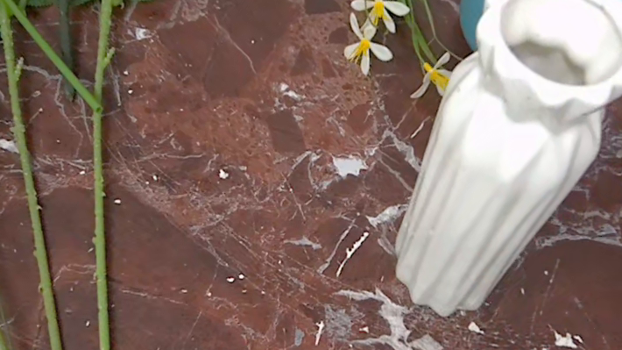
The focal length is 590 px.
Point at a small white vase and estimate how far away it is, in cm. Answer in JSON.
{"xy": [517, 132], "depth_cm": 19.5}
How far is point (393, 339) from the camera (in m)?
0.327
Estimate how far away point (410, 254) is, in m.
0.303
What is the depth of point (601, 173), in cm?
37.6
